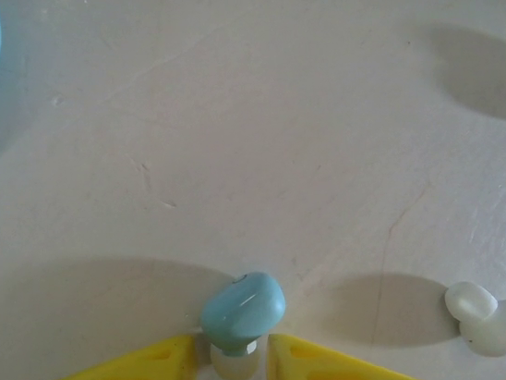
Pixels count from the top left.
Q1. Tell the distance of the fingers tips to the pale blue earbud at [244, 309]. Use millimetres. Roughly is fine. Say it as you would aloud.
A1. Sixteen millimetres

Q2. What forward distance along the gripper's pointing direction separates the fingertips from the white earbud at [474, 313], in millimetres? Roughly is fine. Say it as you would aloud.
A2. Eleven millimetres

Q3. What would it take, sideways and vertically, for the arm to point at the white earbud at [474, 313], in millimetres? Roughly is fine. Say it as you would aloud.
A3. Right sixty-nine millimetres; up three millimetres

